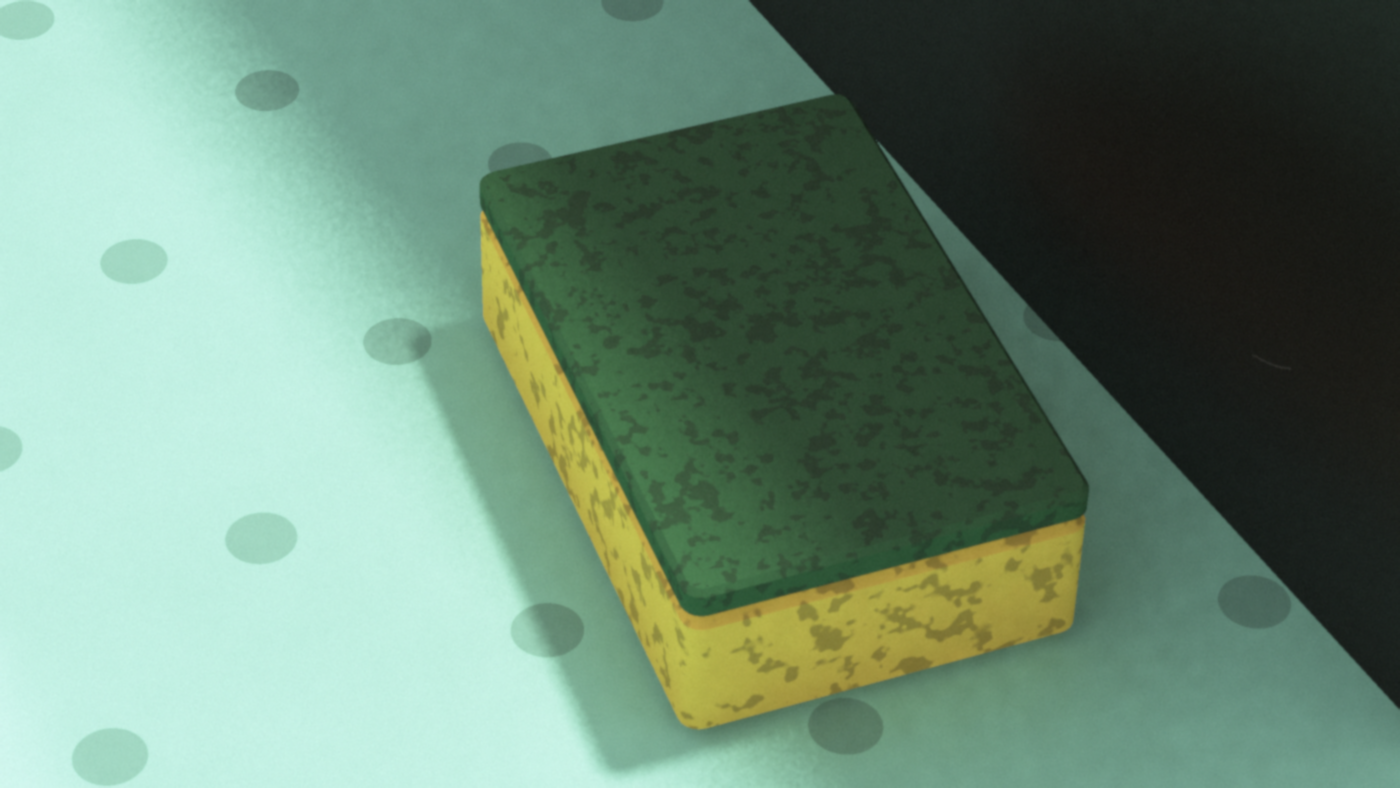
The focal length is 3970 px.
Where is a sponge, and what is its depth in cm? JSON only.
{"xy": [778, 409], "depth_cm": 61.3}
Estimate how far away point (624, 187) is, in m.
0.650
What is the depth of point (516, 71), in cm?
72.2
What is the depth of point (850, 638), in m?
0.604
